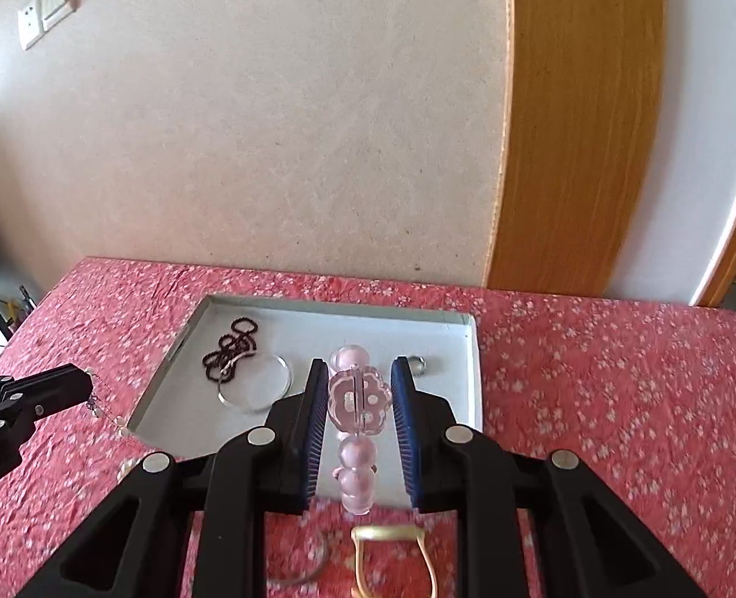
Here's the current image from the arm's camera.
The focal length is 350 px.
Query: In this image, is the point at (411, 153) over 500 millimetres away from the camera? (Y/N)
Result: N
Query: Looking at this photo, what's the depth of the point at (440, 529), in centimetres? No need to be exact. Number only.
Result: 21
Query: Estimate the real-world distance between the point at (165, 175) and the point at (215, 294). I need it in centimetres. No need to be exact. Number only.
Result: 17
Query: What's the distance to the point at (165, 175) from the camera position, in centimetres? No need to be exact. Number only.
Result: 37
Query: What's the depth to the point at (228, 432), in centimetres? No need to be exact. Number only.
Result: 27
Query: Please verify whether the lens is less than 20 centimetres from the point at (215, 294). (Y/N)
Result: N
